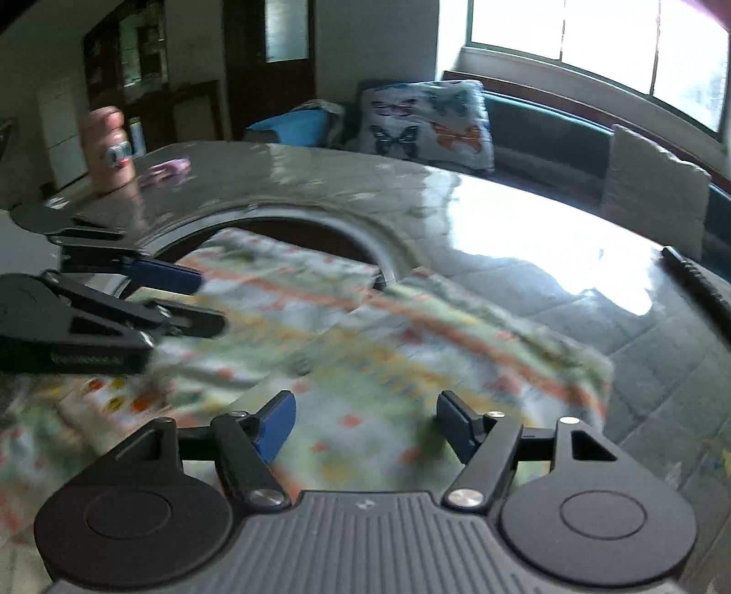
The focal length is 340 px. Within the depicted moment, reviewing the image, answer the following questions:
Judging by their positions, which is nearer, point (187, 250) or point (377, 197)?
point (187, 250)

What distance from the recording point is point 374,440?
0.154 meters

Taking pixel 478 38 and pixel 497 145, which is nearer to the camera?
pixel 497 145

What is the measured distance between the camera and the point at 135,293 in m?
0.229

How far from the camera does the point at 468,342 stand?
0.655ft

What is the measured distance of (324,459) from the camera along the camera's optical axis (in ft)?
0.477

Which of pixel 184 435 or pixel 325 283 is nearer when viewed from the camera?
pixel 184 435

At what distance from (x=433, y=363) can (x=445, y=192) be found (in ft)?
0.897

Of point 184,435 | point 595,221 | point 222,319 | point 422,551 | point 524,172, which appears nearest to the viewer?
point 422,551

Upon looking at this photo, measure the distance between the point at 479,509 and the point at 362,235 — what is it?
274 millimetres

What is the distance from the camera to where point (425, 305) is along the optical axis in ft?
0.739

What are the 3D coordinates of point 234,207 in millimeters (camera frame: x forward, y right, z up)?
(355, -151, 126)

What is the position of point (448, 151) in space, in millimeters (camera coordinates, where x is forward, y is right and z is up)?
(1332, 362, 722)

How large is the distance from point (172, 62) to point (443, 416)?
11.765ft

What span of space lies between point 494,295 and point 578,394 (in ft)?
0.340

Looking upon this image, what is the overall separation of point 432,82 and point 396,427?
5.915ft

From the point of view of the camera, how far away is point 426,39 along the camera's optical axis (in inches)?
54.50

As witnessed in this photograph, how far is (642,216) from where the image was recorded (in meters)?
1.122

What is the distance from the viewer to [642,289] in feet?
0.856

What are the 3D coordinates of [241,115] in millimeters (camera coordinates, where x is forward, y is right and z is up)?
(2323, -1040, 1669)

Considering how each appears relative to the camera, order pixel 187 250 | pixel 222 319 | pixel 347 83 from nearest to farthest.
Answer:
pixel 222 319
pixel 187 250
pixel 347 83

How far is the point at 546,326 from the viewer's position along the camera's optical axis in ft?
0.717

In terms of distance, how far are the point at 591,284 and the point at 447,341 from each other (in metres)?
0.173
